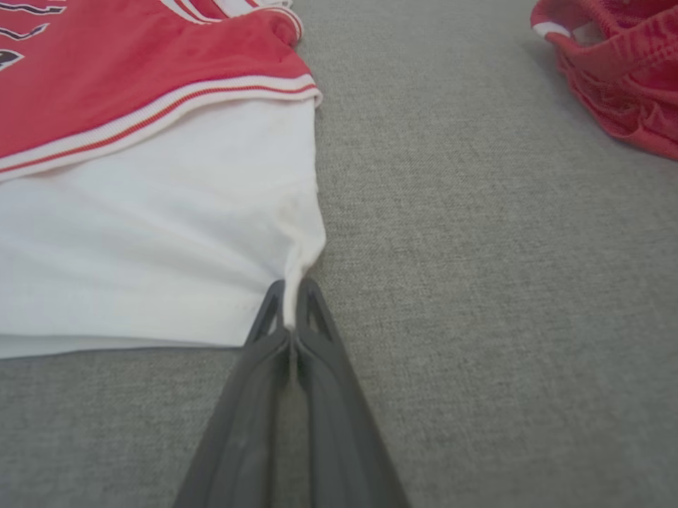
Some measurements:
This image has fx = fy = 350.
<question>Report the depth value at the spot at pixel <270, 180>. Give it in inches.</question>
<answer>5.0 inches</answer>
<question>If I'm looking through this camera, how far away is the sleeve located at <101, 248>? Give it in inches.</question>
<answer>4.1 inches</answer>
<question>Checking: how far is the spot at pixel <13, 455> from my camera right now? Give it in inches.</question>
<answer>2.7 inches</answer>
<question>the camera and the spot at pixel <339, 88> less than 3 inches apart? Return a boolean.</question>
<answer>false</answer>
